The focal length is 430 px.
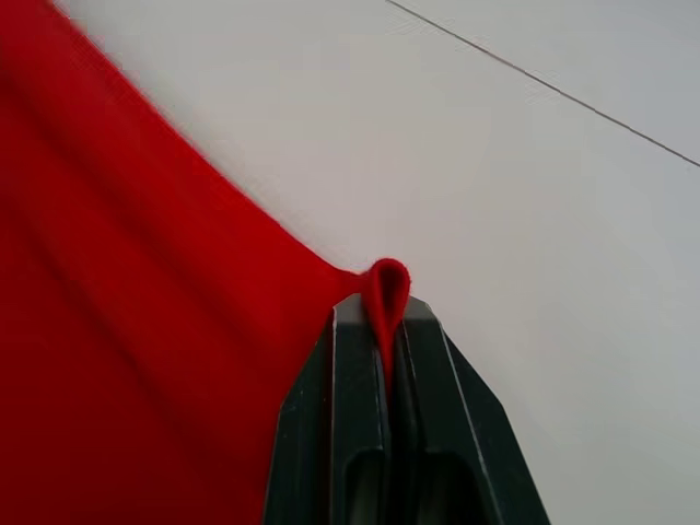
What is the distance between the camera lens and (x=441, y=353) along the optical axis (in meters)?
0.067

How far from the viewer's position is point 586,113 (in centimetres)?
22.3

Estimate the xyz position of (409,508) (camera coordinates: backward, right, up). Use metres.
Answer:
(-0.060, 0.009, -0.035)

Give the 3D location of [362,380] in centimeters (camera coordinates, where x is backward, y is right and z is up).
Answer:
(-6.2, 0.2, -1.7)

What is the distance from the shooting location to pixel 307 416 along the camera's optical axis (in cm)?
6.1

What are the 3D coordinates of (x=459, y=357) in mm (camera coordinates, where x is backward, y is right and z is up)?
(-67, 17, -15)

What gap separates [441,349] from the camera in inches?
2.64

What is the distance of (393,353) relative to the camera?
69 millimetres

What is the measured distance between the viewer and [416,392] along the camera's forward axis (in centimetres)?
6.1

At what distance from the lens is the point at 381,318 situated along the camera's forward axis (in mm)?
72

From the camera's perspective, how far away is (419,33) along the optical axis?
0.787 feet

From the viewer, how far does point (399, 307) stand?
0.074m
